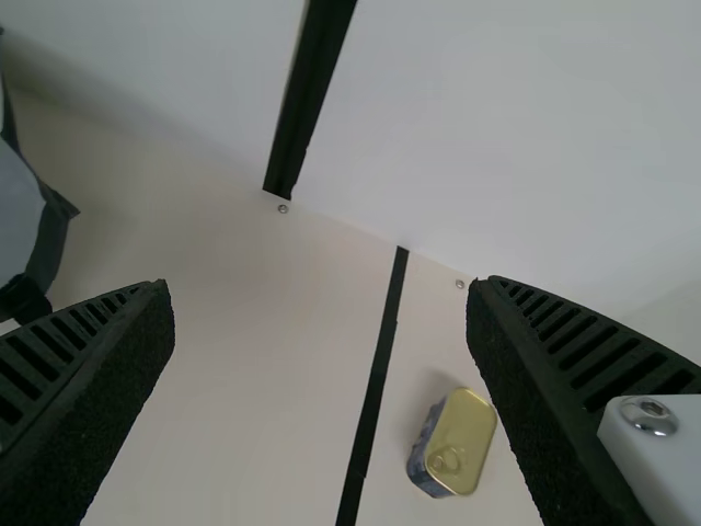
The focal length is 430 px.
the spot at pixel (366, 286) camera range = 53.2cm
the spot at pixel (309, 186) depth estimate = 54.2cm
nearer the camera, the spot at pixel (160, 491) or the spot at pixel (370, 259) = The spot at pixel (160, 491)
depth to the spot at pixel (551, 318) = 9.1cm
the spot at pixel (246, 299) depth from viewpoint = 46.9cm
